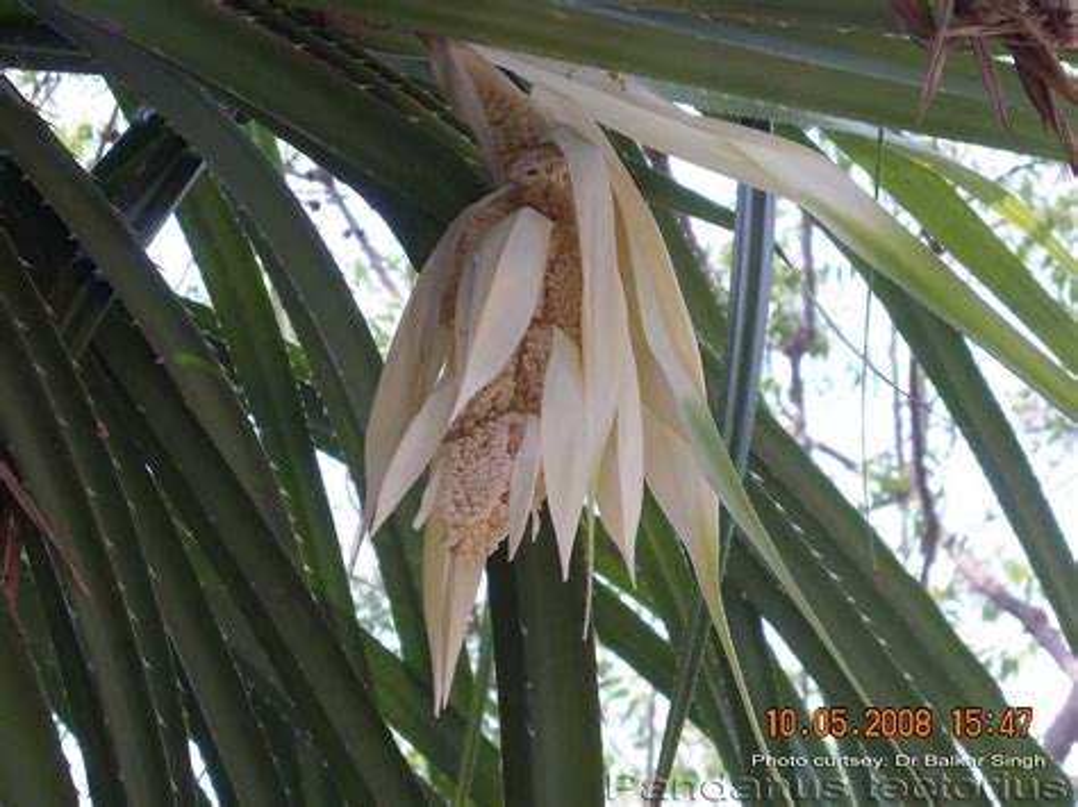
To fit around the cream-colored spadix, the fingers should spread 0.2 metres.
The longest measurement of the cream-colored spadix is around 0.4 metres.
